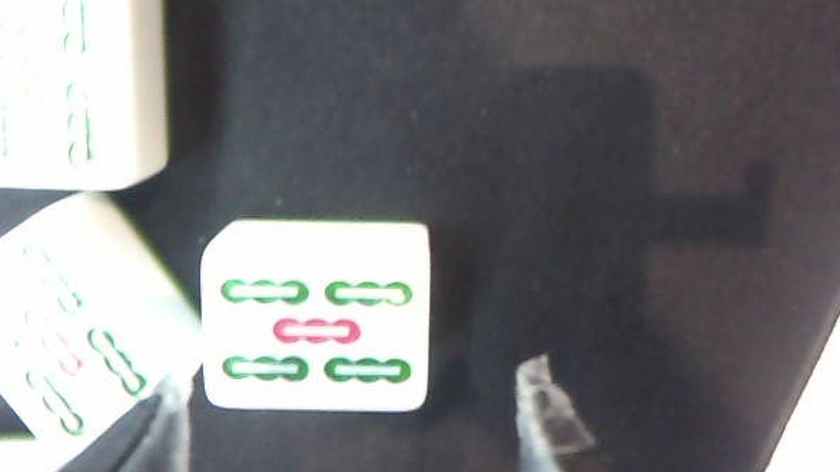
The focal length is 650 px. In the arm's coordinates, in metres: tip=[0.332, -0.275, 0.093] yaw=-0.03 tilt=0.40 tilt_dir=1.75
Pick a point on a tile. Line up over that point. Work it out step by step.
Tile: at (318, 313)
Where the gripper would land: (382, 308)
Gap right in the image ≈ -0.013 m
Gap up in the image ≈ -0.002 m
Image right, in the arm's axes = (cos(yaw), sin(yaw)) = (cos(-0.03), sin(-0.03)) = (1.000, -0.030)
Image up, in the arm's axes = (-sin(yaw), cos(yaw)) = (0.030, 1.000)
Move = gap right × image right + gap up × image up = -0.013 × (1.000, -0.030) + (-0.002) × (0.030, 1.000) = (-0.013, -0.002) m
Target = tip + move = (0.332, -0.275) + (-0.013, -0.002) = (0.319, -0.277) m
Length of the move = √((-0.013)² + (-0.002)²) = 0.013 m
Lined up before moving (within 0.02 m)? 0.013 < 0.02, so yes
